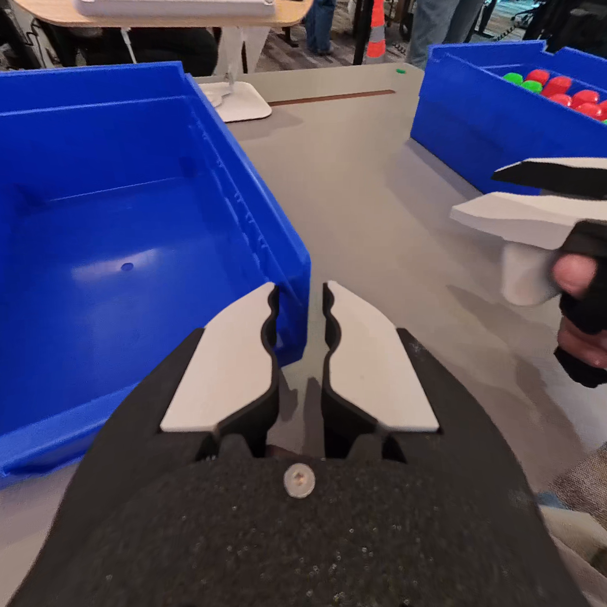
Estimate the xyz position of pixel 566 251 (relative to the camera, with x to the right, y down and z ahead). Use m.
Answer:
(0.125, -0.025, 0.121)

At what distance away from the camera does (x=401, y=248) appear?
263 mm

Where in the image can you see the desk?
(361, 197)

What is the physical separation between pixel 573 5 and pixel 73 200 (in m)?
3.62

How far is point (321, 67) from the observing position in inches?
113.91

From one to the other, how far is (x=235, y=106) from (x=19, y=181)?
0.33 metres

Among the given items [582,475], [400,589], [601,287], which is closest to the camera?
[400,589]

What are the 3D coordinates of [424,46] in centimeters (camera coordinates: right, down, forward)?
(82.3, -175.5, 173.8)

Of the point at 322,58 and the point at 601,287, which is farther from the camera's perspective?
the point at 322,58

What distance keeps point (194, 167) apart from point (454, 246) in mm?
310

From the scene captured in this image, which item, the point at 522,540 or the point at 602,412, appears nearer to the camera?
the point at 522,540

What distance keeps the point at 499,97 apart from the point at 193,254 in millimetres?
358

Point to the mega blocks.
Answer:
[558,90]

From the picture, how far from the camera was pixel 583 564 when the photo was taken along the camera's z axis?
0.17 metres

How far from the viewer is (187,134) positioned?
11.11 inches

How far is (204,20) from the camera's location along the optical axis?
0.30 m

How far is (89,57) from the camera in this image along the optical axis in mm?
1146

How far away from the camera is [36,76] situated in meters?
0.21

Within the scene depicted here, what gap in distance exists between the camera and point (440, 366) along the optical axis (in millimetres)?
78

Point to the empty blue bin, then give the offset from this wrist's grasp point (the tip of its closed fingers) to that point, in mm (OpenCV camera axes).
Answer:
(115, 229), offset (-186, -64, 110)
